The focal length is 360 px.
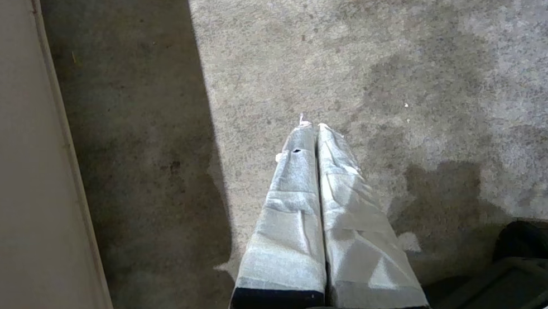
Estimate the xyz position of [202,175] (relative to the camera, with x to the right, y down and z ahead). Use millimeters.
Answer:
(-108, 32, 554)

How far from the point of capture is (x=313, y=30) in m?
0.521

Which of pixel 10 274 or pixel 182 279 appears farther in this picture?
pixel 182 279

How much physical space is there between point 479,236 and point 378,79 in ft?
0.936

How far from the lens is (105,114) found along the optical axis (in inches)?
21.69

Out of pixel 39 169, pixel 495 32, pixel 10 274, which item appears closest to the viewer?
pixel 10 274

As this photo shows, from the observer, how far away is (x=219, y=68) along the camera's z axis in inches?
21.07

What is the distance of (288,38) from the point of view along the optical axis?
1.721 feet

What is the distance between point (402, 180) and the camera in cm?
53.8

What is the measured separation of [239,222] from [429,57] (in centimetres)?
37.3

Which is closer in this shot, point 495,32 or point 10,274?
point 10,274

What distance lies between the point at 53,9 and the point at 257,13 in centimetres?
30.4

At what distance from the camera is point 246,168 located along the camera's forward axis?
54.9 centimetres

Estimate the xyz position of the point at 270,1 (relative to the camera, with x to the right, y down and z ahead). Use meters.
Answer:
(-0.005, -0.221, 0.520)

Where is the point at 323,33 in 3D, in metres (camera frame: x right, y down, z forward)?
(0.072, -0.175, 0.521)

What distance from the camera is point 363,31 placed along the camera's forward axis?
1.695ft

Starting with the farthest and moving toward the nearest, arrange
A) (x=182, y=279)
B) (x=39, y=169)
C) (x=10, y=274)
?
(x=182, y=279), (x=39, y=169), (x=10, y=274)

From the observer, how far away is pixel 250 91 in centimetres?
53.6

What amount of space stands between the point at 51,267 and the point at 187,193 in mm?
242

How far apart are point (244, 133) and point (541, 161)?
44.2 centimetres

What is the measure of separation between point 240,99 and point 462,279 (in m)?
0.434

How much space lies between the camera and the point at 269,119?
1.769ft

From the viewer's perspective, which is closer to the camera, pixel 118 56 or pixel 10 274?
pixel 10 274
